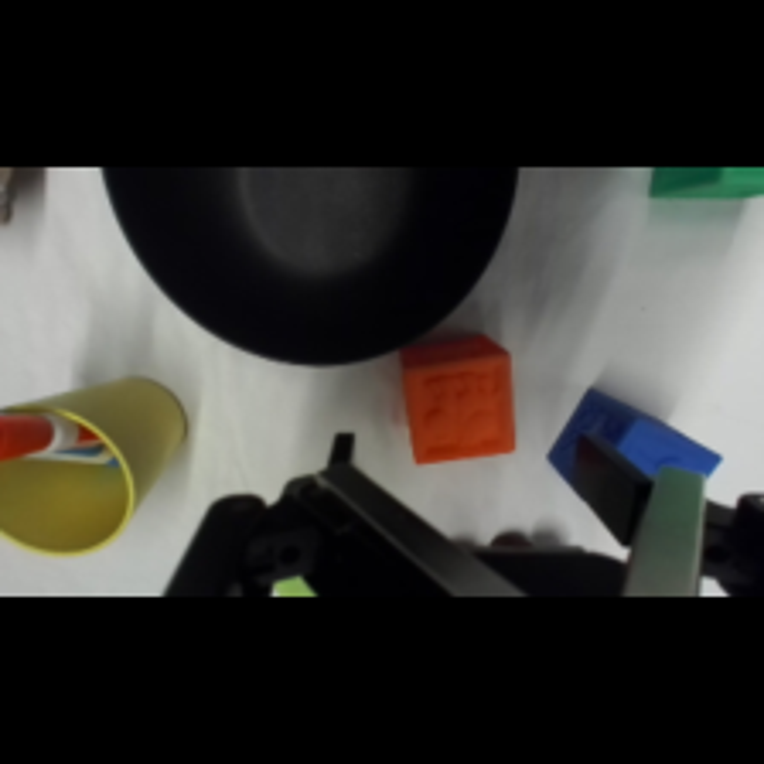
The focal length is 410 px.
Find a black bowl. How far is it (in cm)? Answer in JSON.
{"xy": [315, 267], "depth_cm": 24.4}
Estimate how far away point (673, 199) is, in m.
0.234
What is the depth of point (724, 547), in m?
0.101
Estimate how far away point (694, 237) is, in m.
0.242
